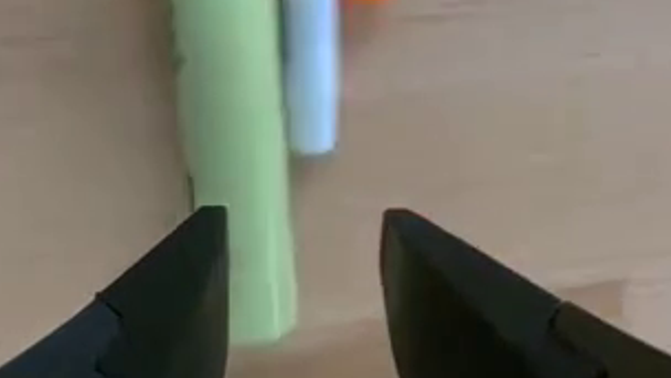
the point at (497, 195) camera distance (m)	0.171
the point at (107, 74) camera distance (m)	0.130
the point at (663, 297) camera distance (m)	0.203
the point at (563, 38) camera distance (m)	0.156
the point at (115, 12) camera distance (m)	0.125
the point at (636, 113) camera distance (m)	0.172
